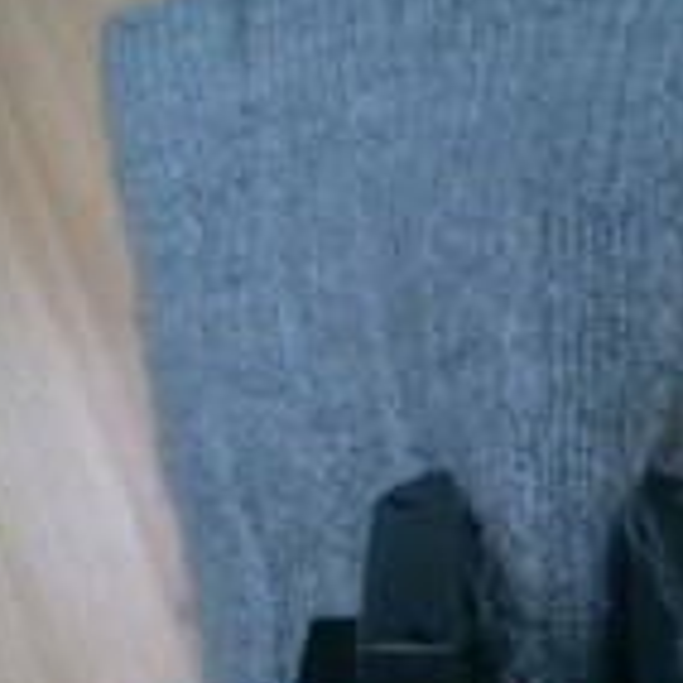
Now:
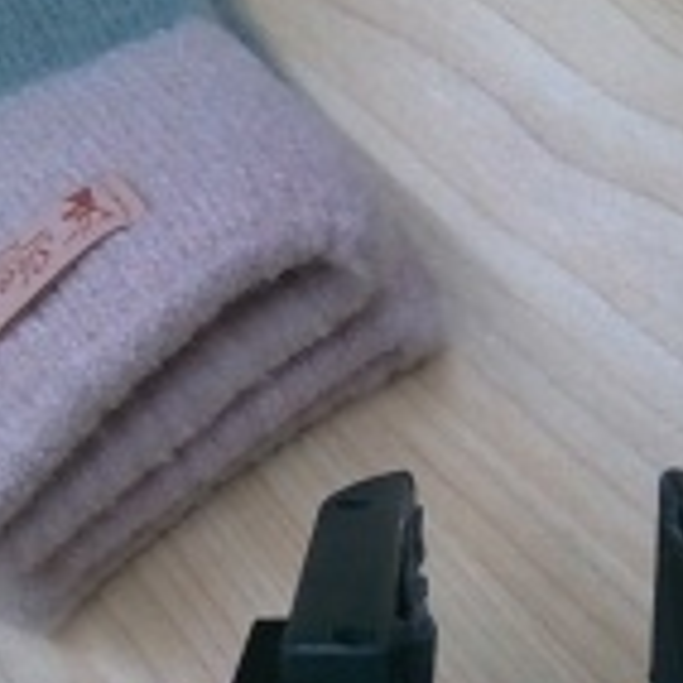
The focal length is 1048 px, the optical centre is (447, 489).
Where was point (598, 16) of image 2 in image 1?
out of view
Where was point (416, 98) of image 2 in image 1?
out of view
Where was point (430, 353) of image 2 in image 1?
out of view
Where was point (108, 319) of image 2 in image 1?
out of view
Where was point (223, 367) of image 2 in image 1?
out of view
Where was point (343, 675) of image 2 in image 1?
on the gripper
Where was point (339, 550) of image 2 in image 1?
on the gripper
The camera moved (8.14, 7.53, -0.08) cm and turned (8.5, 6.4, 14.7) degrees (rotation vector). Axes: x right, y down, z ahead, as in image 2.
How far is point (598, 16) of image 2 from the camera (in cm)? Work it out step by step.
In image 1: out of view, so can't triangulate
Depth by eye ≈ 17.6 cm
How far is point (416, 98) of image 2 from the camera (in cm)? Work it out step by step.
In image 1: out of view, so can't triangulate
Depth by eye ≈ 17.5 cm
